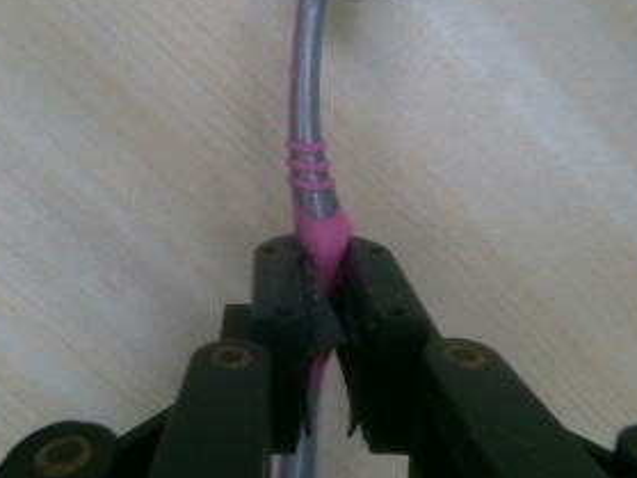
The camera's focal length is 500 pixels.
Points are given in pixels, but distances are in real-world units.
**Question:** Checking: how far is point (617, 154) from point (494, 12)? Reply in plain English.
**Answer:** 45 millimetres

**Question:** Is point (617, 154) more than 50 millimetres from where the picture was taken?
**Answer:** Yes

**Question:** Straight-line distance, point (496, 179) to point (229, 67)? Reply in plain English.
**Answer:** Close to 69 millimetres.

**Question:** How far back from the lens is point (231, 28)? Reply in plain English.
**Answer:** The camera is 112 millimetres from point (231, 28).

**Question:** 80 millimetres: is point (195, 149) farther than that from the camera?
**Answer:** Yes

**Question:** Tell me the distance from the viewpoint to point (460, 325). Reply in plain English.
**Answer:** It's 133 millimetres away.

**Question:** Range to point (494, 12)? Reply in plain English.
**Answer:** Approximately 114 millimetres.

